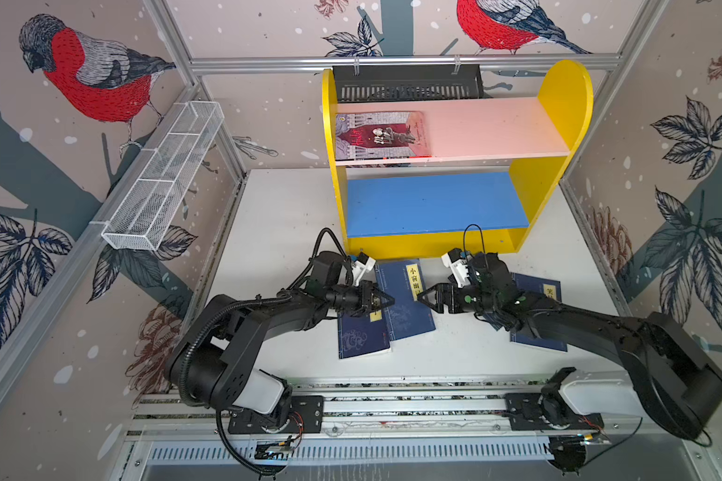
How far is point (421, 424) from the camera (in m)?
0.734
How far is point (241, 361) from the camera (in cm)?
44.2
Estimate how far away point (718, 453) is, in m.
0.704
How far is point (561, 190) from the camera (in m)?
1.177
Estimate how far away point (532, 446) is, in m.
0.710
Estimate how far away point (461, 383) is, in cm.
80.9
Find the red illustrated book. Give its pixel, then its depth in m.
(360, 135), 0.719 m
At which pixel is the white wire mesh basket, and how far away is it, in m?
(179, 147), 0.857 m
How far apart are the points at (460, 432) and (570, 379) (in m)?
0.260
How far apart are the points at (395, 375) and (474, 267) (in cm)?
34.1
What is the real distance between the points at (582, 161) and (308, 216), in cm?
95.9
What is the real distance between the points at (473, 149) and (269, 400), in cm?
61.9
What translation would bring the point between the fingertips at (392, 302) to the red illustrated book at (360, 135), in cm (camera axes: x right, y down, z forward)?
-7.1, -38.9, -11.8
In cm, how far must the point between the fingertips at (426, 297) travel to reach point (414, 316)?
5.4
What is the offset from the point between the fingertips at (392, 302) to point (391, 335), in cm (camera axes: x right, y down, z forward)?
-0.3, 6.4, -4.3
